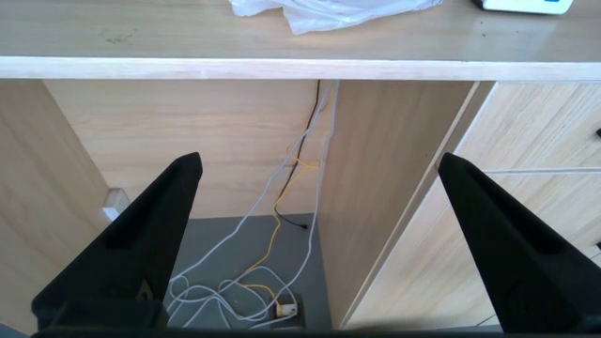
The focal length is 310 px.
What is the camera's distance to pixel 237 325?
99.5cm

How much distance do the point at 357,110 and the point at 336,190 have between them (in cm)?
27.7

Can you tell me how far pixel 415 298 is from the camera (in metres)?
0.70

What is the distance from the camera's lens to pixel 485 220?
0.10 meters

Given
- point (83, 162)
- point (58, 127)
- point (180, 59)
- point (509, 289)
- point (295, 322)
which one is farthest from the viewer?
point (295, 322)

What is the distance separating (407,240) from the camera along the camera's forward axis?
19.30 inches

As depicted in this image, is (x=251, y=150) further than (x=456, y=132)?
Yes

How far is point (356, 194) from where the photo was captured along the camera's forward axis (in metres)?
0.69

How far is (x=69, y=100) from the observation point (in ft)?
2.55

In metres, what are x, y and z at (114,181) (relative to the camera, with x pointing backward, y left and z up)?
(-1.017, 0.619, -0.019)

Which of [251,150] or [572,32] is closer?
[572,32]

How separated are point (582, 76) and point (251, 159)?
81.6 centimetres

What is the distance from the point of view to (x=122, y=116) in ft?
2.72

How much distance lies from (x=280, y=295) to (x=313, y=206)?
1.130ft

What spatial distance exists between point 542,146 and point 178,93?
30.09 inches

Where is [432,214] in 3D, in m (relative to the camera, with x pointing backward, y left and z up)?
(-0.435, -0.190, -0.055)

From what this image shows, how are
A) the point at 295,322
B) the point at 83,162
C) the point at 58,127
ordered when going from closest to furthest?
the point at 58,127 < the point at 83,162 < the point at 295,322

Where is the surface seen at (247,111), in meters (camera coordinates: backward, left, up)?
(-0.849, 0.144, 0.180)

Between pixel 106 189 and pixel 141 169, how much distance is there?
137 mm

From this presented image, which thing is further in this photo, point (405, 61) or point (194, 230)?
point (194, 230)

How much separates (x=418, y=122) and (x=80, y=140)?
91.0cm

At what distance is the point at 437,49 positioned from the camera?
0.897 feet

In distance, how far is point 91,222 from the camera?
0.91 metres
